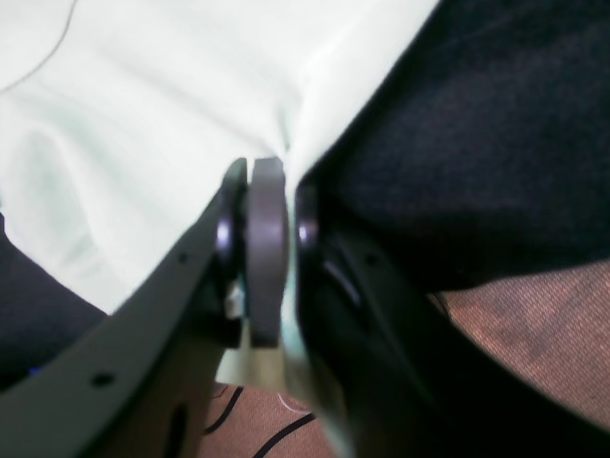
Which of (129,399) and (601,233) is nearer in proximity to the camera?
(129,399)

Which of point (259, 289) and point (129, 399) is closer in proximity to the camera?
point (129, 399)

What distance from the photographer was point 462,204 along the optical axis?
0.354 feet

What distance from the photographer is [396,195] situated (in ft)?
0.364

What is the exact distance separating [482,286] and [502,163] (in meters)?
0.032

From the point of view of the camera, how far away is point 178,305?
0.071 meters

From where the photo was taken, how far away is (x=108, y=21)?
0.438 feet

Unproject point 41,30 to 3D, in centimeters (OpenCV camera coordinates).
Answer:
(-9.2, -6.9, 14.6)

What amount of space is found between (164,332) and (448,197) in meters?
0.074

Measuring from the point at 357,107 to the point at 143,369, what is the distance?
0.240 ft

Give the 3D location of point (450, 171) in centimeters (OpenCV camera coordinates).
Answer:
(3.5, -1.4, 10.7)

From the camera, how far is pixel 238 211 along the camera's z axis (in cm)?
9.6

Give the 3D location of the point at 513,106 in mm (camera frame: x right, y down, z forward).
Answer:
(47, -28, 101)

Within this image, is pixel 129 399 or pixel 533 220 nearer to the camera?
pixel 129 399

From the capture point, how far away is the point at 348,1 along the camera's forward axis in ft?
0.335

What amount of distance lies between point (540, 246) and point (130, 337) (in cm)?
9.3

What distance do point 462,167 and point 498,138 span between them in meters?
0.010

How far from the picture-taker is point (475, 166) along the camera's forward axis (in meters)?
0.105

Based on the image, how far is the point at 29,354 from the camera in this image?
0.197m

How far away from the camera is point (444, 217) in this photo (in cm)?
11.0

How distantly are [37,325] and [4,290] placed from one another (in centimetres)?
2.2
